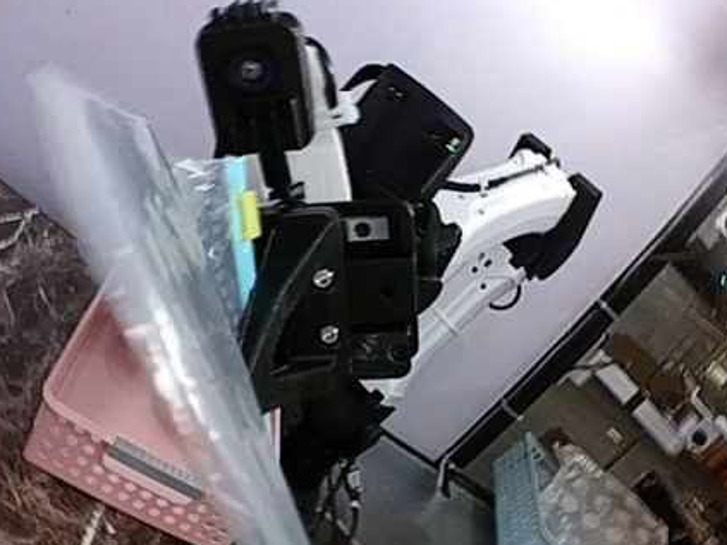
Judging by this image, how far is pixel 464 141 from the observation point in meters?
0.29

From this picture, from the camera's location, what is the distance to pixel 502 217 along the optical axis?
0.43 meters

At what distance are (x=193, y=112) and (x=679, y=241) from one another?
0.67 metres

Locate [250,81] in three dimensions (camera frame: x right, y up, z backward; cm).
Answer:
(-3.8, 6.5, -19.0)

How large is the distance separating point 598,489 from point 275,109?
778 mm

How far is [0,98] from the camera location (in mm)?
737

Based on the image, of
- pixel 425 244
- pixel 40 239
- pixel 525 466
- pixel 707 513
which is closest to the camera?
pixel 425 244

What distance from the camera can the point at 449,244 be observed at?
368 mm

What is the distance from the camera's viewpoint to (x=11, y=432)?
41.4cm

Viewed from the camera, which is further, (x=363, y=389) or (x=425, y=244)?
(x=363, y=389)

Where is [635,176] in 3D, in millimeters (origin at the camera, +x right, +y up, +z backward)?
(360, 133, -724)

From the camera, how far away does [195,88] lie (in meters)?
0.73

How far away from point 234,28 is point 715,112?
0.74 metres

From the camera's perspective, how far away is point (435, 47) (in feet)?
2.28

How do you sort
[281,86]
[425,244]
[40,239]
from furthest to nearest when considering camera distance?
[40,239] → [425,244] → [281,86]

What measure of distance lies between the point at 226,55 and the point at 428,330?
41.4 centimetres

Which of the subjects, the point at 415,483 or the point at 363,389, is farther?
the point at 415,483

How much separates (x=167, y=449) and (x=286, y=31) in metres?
0.46

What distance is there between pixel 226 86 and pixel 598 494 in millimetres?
788

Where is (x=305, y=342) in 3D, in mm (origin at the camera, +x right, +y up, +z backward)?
(-21, -25, -207)

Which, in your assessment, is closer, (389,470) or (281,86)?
(281,86)

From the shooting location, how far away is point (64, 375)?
471mm

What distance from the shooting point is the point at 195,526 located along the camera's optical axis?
440 millimetres
